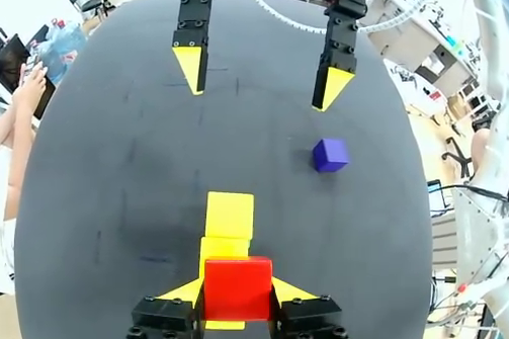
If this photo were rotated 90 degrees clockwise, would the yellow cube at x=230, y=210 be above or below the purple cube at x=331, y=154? Above.
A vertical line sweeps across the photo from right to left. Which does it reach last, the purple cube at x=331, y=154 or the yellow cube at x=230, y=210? The yellow cube.
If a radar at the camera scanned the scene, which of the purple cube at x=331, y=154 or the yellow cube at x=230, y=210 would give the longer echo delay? The purple cube.
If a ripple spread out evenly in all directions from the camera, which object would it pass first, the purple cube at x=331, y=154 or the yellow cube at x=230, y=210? The yellow cube.
